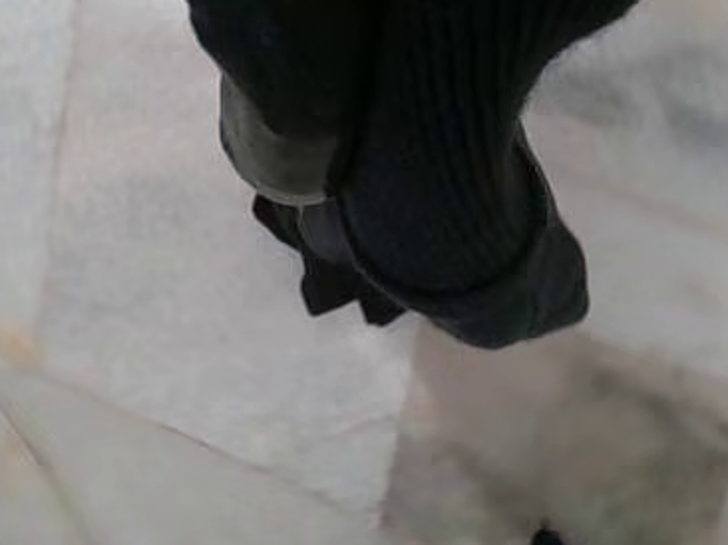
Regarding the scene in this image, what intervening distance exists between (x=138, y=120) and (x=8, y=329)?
0.668ft

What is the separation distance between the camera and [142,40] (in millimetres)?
600

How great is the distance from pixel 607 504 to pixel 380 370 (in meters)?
0.242

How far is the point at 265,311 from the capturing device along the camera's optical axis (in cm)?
65.3

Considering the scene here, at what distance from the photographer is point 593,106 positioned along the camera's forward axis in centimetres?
63.2

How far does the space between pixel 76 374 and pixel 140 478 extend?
4.22 inches

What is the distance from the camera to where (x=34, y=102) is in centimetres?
60.2

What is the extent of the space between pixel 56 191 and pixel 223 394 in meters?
0.214

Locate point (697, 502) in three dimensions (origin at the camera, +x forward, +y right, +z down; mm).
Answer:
(725, 298, 206)

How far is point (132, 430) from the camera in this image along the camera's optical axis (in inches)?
26.41

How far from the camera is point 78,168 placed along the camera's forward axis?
61.5 cm

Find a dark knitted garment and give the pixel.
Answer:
[496,4]

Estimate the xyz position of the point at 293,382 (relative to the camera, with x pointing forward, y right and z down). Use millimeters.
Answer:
(670, -61, 93)

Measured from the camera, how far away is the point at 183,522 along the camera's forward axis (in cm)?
69.6

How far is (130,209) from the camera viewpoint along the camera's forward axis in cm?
62.6
